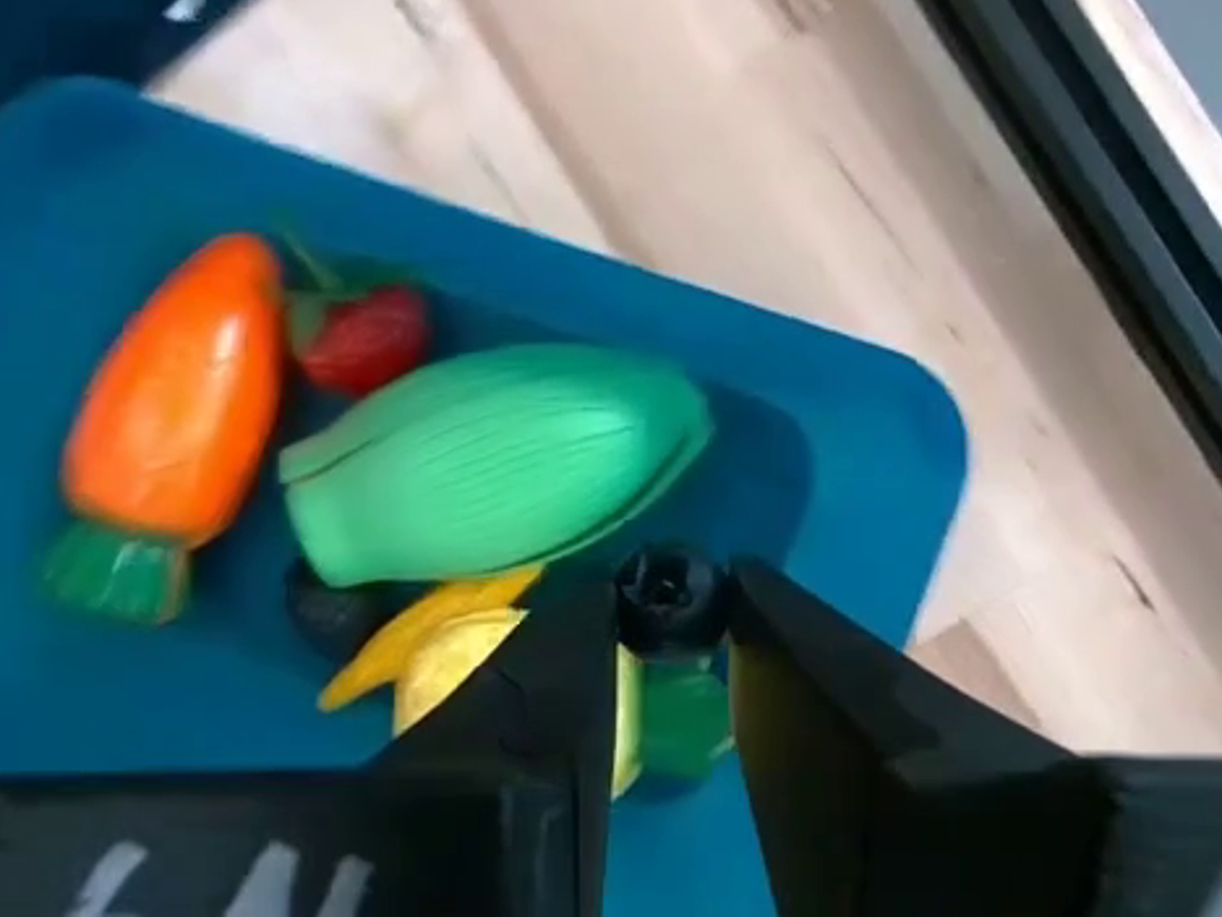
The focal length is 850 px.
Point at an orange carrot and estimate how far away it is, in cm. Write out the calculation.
Position in the image: (176, 406)
Endpoints: (97, 613), (252, 236)
Apparent span = √((252 - 97)² + (613 - 236)²) = 408 px
Real span ≈ 9.0 cm
Depth = focal length × real span / apparent span = 850 × 9.0 / 408 = 18.8 cm
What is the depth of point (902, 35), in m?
0.21
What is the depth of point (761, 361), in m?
0.18
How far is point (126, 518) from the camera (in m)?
0.18
